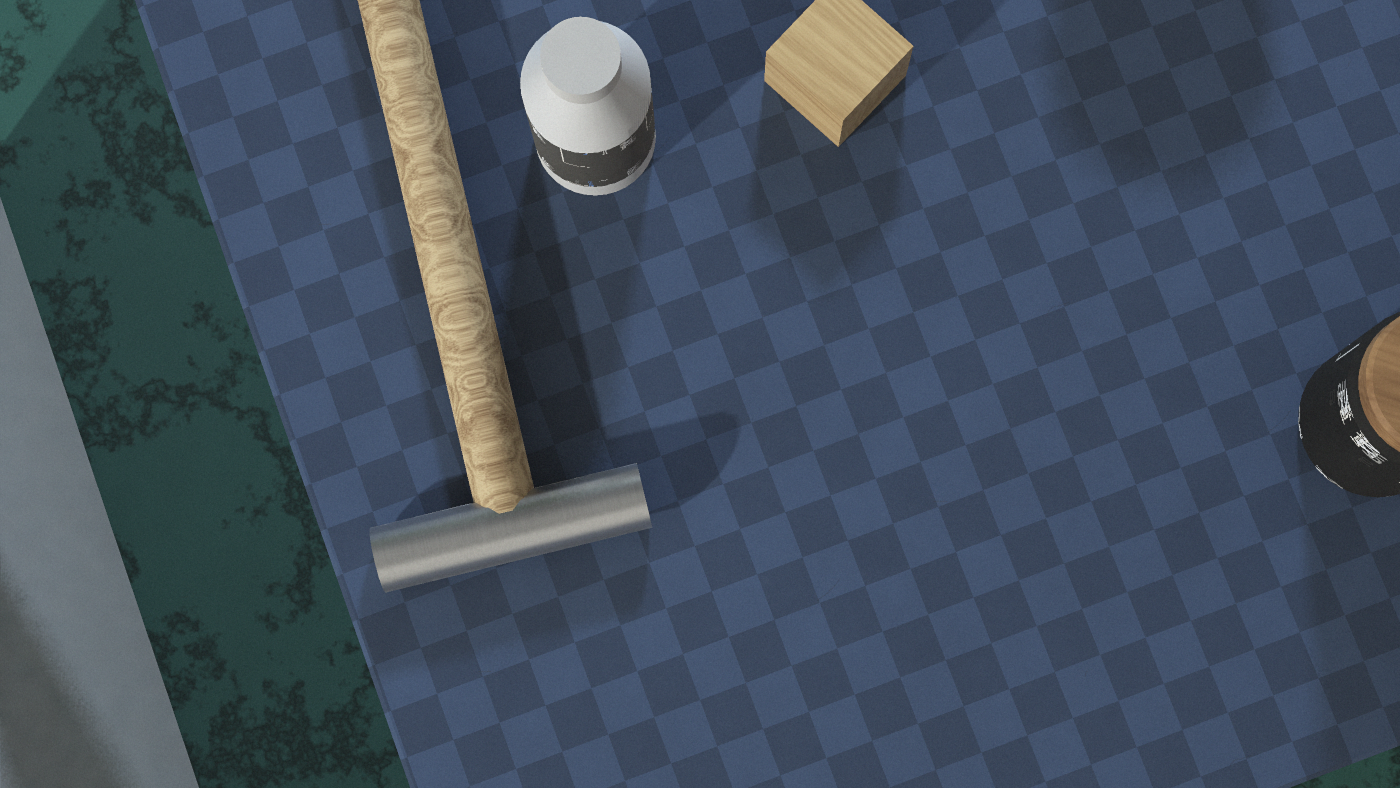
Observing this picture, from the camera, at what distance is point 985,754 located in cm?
102.0

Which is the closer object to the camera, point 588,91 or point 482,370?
point 588,91

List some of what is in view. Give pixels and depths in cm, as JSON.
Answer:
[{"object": "bottle", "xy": [589, 105], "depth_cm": 96.0}]

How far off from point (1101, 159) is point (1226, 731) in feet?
0.787

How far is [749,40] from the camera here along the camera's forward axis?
1.068 metres

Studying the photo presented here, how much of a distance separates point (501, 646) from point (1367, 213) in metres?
0.399

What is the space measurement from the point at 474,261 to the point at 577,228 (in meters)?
0.049

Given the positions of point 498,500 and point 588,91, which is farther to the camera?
point 498,500

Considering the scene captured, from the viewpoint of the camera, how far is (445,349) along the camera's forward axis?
1.026m

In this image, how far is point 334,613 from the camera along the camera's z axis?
68.89 inches

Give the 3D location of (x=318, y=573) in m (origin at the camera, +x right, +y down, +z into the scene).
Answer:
(-0.263, 0.124, 1.754)

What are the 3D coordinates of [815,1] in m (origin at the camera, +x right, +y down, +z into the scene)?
(0.047, -0.158, 1.027)

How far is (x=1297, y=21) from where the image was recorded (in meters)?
1.068

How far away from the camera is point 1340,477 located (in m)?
1.016

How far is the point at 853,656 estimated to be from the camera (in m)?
1.027

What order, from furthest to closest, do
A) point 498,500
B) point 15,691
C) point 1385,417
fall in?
point 15,691 > point 498,500 > point 1385,417

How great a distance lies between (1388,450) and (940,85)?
0.805 ft

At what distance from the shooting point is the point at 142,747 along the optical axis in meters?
1.602
